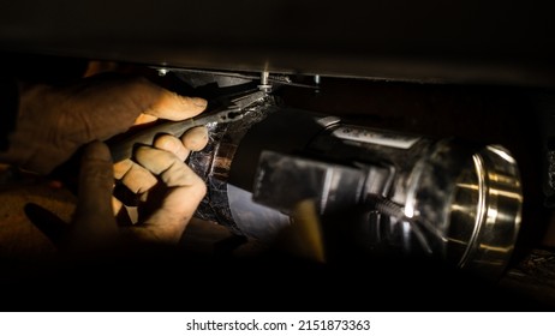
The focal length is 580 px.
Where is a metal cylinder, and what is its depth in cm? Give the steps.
Pixel: (366, 185)
Opposite edges: (194, 156), (520, 214)
Apparent size = √((520 − 194)² + (214 − 156)²) = 331 px
Real size ≈ 35.0 cm
Depth = focal length × real size / apparent size = 580 × 35.0 / 331 = 61.3 cm
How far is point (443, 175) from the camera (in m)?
0.57
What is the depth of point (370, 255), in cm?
61.5
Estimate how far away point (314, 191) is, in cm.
55.1
